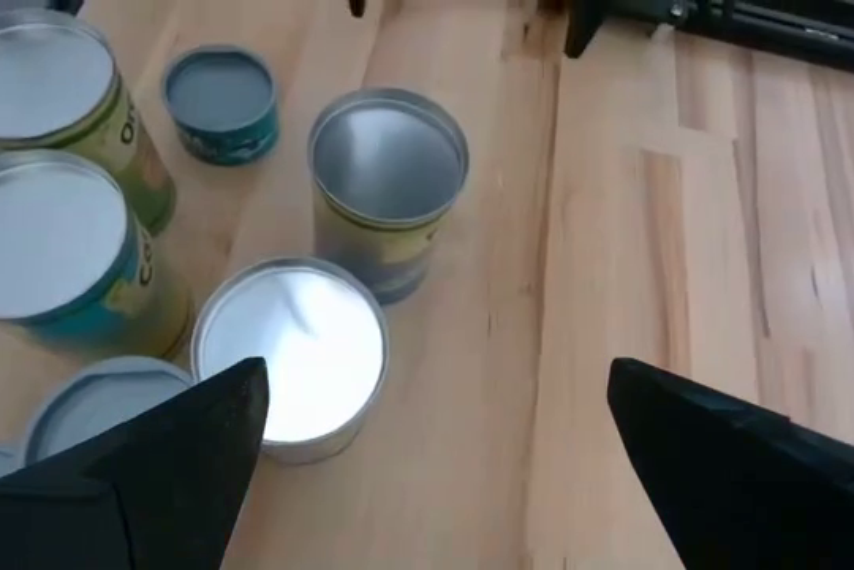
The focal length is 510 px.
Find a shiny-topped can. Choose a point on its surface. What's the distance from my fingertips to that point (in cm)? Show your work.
Where the fingertips would meet: pixel (448, 375), depth ≈ 10.9 cm
Shiny-topped can: pixel (291, 314), depth ≈ 18.5 cm
Forward = object depth - fingertip depth = 18.5 - 10.9 = 7.6 cm
Right of the fingertips ≈ -4.9 cm
Down from the fingertips ≈ -0.9 cm
Total distance = √(forward² + right² + down²) = √(7.6² + (-4.9)² + (-0.9)²) = 9.1 cm
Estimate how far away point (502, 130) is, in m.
0.351
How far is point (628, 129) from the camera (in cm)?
36.6
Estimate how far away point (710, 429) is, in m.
0.077
